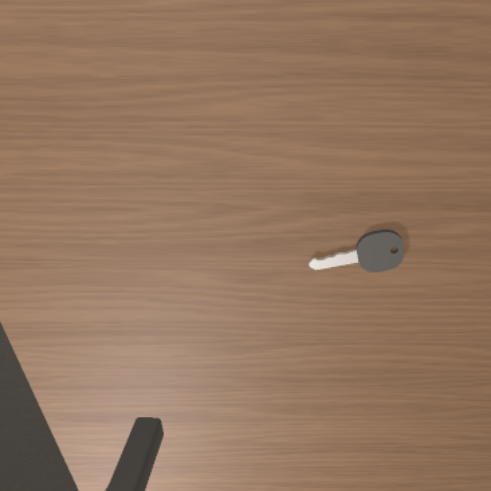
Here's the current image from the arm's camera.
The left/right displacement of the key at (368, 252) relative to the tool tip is 2.3 cm right.
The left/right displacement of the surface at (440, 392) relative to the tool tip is 7.9 cm right.
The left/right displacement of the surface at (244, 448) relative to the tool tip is 5.3 cm left.
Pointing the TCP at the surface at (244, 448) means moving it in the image down.
